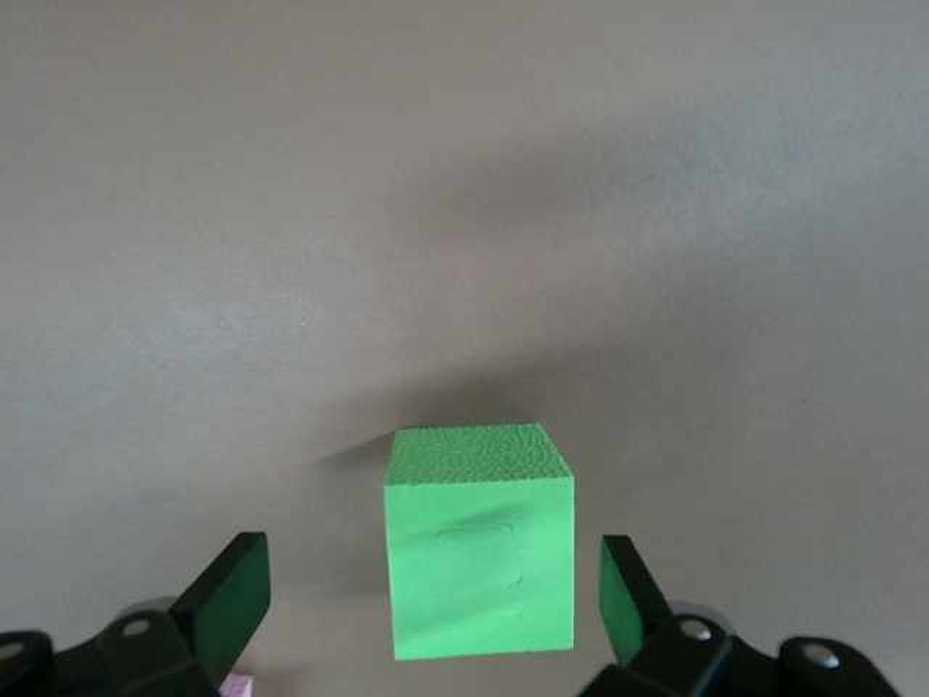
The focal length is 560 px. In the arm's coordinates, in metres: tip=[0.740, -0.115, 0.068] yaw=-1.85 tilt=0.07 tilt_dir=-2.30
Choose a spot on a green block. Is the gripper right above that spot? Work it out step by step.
Green block: pixel (479, 558)
Spot straight below the gripper: (433, 544)
Offset right in the picture ≈ 0.014 m
Offset up in the picture ≈ -0.006 m
Picture right, in the arm's axes = (cos(yaw), sin(yaw)) = (cos(-1.85), sin(-1.85)) = (-0.276, -0.961)
Picture up, in the arm's axes = (-sin(yaw), cos(yaw)) = (0.961, -0.276)
Move = offset right * picture right + offset up * picture up = 0.014 * (-0.276, -0.961) + (-0.006) * (0.961, -0.276) = (-0.010, -0.012) m
Goal = tip + move = (0.740, -0.115) + (-0.010, -0.012) = (0.730, -0.127) m
Length of the move = sqrt((-0.010)^2 + (-0.012)^2) = 0.016 m
Lined up (within 0.02 m)? 0.016 < 0.02, so yes
